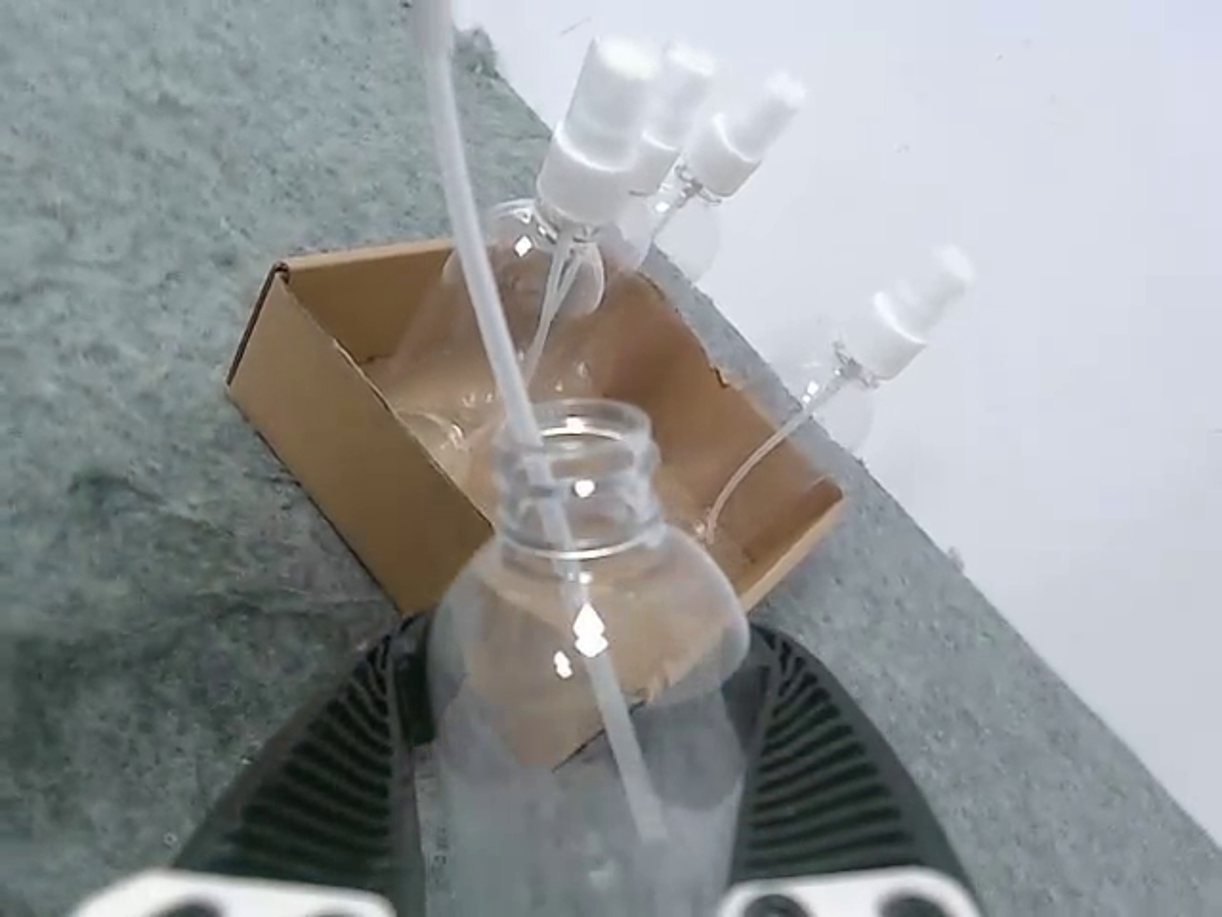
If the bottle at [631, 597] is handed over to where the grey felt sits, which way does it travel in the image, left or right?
Left
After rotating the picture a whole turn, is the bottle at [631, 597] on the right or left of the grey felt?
Right
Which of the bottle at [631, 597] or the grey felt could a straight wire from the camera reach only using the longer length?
The grey felt
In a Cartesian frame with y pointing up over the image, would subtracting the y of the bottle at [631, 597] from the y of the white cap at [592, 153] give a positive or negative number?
Positive
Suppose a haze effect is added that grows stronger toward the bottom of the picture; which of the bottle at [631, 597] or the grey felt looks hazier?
The bottle
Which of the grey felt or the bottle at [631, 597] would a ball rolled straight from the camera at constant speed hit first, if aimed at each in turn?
The bottle
